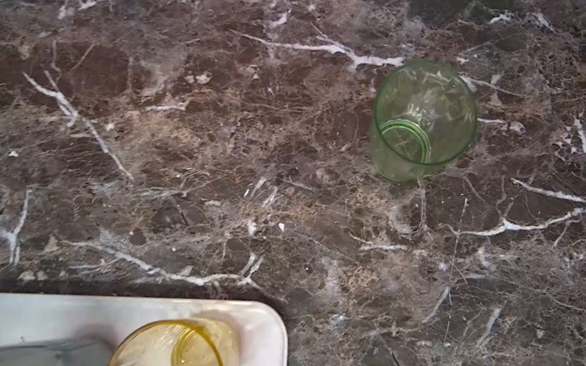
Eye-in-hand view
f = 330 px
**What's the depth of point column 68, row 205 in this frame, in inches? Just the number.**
14.2

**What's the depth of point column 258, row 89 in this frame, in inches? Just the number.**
14.7

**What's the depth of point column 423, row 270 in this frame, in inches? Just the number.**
12.5

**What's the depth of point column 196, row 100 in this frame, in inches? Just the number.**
14.8

